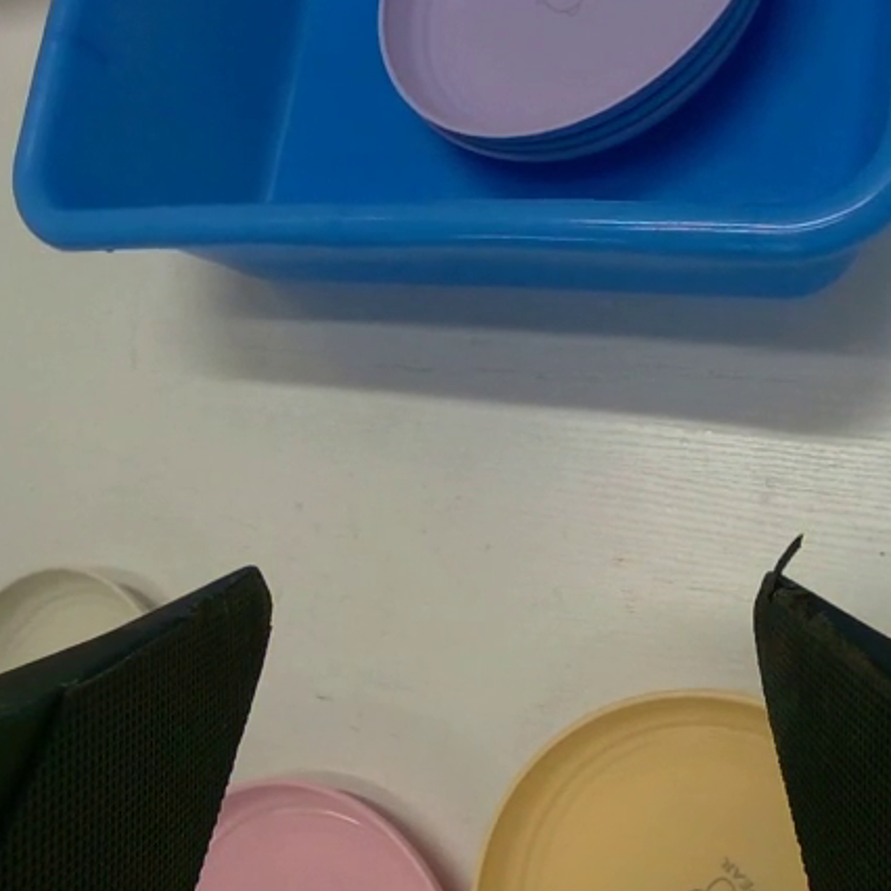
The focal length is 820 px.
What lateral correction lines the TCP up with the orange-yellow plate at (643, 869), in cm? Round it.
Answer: Right 5 cm
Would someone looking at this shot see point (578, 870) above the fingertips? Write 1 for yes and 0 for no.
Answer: 0
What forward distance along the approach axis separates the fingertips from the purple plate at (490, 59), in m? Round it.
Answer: 0.36 m
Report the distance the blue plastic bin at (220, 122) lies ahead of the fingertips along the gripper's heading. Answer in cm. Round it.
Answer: 37 cm
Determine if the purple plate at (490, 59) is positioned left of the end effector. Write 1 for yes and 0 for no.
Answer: 1
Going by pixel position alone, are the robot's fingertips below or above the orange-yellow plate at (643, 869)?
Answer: Above
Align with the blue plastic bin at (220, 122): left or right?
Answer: Left
